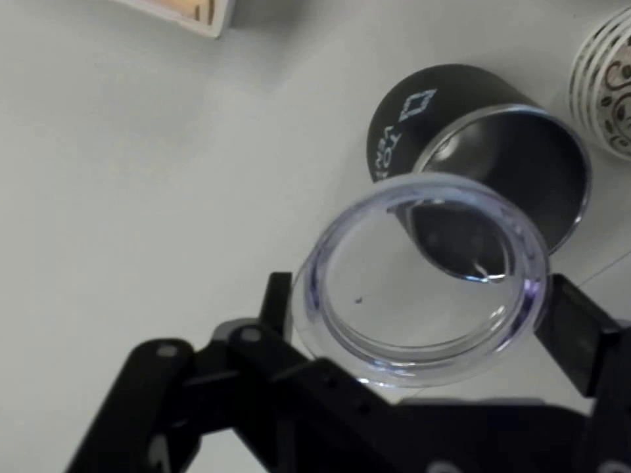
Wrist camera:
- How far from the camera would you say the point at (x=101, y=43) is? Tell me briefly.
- 10.3 inches or so.
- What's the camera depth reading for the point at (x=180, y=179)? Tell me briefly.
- Around 11.9 inches.
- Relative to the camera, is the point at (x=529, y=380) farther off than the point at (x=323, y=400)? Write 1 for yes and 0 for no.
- 1
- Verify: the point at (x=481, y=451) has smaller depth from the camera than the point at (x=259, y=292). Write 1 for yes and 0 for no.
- 1
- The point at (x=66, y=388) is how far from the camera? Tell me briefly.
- 14.8 inches from the camera.
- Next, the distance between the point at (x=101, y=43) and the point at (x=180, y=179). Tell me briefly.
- Roughly 3.4 inches.
